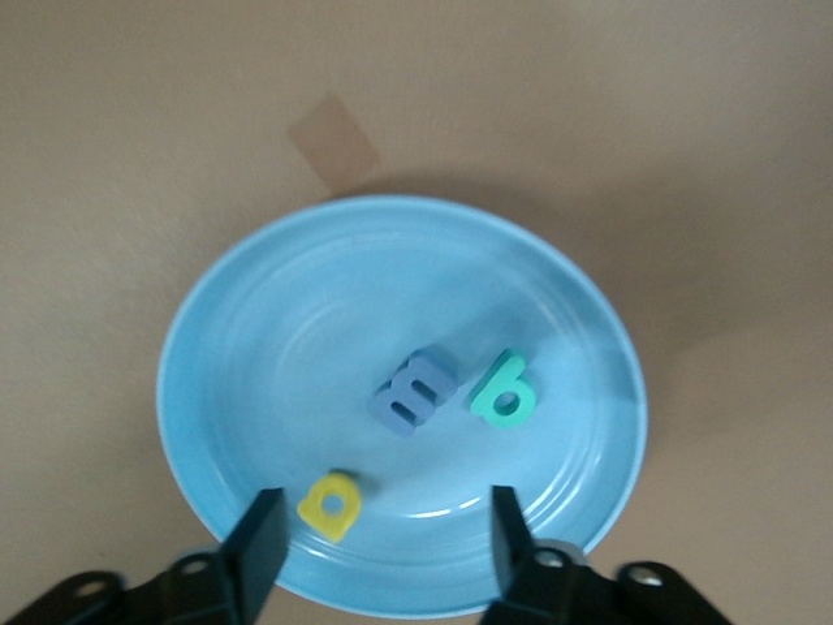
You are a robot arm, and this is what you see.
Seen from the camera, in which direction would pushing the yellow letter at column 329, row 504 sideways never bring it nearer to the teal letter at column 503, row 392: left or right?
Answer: Left.
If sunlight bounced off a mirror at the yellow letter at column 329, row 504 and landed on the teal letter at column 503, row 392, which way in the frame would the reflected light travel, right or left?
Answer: Right.
